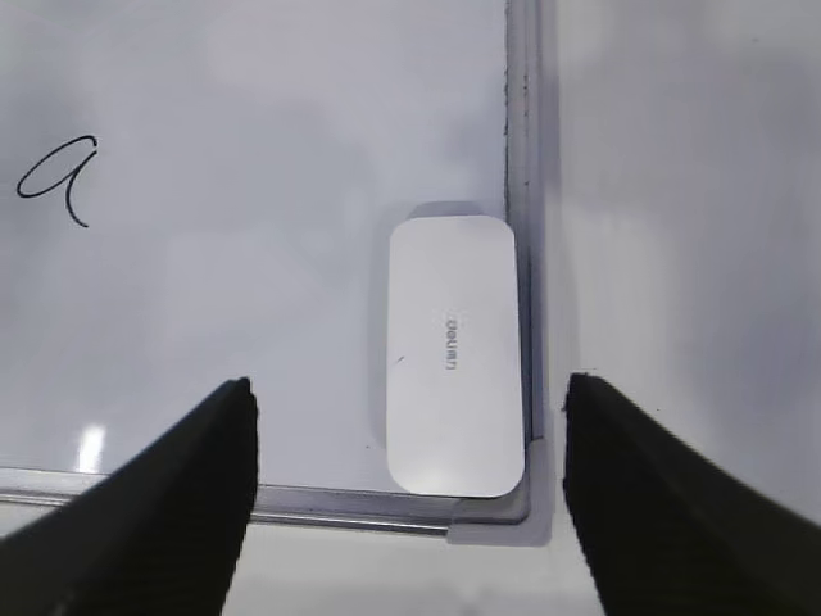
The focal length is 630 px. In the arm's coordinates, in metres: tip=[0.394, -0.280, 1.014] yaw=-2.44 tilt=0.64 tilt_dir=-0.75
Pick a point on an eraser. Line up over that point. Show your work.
Eraser: pixel (456, 350)
Where the gripper would land: (433, 418)
Error right in the picture ~ 0.011 m
Error up in the picture ~ 0.030 m
Picture right, in the arm's axes = (cos(yaw), sin(yaw)) = (cos(-2.44), sin(-2.44)) = (-0.764, -0.645)
Picture up, in the arm's axes = (-sin(yaw), cos(yaw)) = (0.645, -0.764)
Move = error right * picture right + error up * picture up = 0.011 * (-0.764, -0.645) + 0.030 * (0.645, -0.764) = (0.011, -0.030) m
Target = tip + move = (0.394, -0.280) + (0.011, -0.030) = (0.405, -0.310) m
Length of the move = sqrt(0.011**2 + (-0.030)**2) = 0.032 m
Lined up already (within 0.02 m)? 0.032 >= 0.02, so no
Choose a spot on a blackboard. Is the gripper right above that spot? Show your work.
Blackboard: pixel (255, 153)
Where the gripper would land: (433, 418)
Error right in the picture ~ -0.102 m
Error up in the picture ~ 0.152 m
Picture right, in the arm's axes = (cos(yaw), sin(yaw)) = (cos(-2.44), sin(-2.44)) = (-0.764, -0.645)
Picture up, in the arm's axes = (-sin(yaw), cos(yaw)) = (0.645, -0.764)
Move = error right * picture right + error up * picture up = -0.102 * (-0.764, -0.645) + 0.152 * (0.645, -0.764) = (0.176, -0.050) m
Target = tip + move = (0.394, -0.280) + (0.176, -0.050) = (0.570, -0.330) m
Length of the move = sqrt(0.176**2 + (-0.050)**2) = 0.183 m
Lined up (within 0.02 m)? 0.183 >= 0.02, so no
